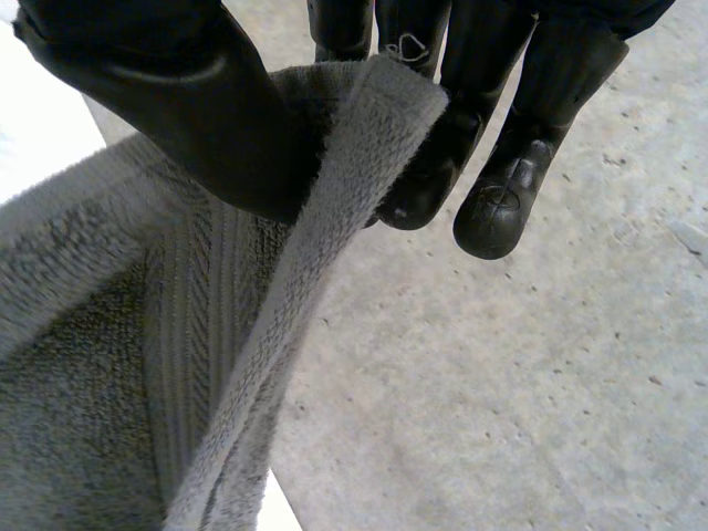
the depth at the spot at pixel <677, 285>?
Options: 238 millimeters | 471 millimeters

471 millimeters

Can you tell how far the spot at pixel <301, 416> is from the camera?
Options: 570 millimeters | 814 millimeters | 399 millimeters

570 millimeters

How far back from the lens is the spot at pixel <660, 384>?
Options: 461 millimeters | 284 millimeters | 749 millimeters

461 millimeters

